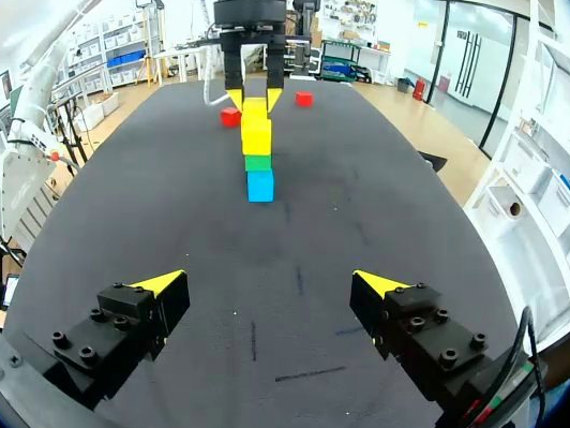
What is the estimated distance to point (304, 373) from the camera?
148 mm

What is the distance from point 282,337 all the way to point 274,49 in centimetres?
29.7

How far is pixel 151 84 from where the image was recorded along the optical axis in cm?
316.5

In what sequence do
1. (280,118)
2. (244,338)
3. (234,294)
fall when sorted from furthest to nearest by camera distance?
(280,118) > (234,294) > (244,338)

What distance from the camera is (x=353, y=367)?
0.498 feet

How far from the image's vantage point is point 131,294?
6.3cm

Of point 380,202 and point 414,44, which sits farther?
point 414,44

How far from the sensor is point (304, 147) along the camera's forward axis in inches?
14.45

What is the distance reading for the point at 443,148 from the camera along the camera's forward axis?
2.110m

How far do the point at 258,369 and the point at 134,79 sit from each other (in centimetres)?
507.5

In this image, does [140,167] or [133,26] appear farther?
[133,26]

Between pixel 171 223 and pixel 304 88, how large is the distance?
57.1cm

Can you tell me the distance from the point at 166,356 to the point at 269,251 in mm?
145

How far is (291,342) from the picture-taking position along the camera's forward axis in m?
0.167

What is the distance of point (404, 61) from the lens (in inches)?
140.22

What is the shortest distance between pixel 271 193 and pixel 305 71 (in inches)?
103.67

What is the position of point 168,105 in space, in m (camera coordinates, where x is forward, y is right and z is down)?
(0.486, -0.304, -0.278)

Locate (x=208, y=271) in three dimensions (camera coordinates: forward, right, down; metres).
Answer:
(0.205, -0.073, 0.057)

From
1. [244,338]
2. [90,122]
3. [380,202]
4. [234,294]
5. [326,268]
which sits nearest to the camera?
[244,338]

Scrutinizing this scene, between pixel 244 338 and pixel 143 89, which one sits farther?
pixel 143 89

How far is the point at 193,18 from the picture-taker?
2.547 meters

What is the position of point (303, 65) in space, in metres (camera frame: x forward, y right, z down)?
(2.208, 0.230, -1.698)

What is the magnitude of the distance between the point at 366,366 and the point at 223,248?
0.588 ft
